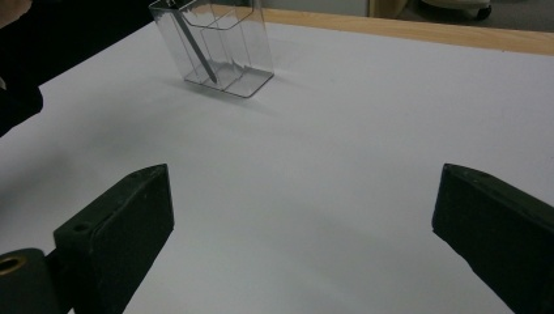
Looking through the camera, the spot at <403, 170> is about 9 inches away.
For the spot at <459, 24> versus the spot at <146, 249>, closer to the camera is the spot at <146, 249>.
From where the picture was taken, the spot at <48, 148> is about 14 inches away.
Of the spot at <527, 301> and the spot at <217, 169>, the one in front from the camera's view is the spot at <527, 301>.
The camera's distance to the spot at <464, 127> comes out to 10 inches.
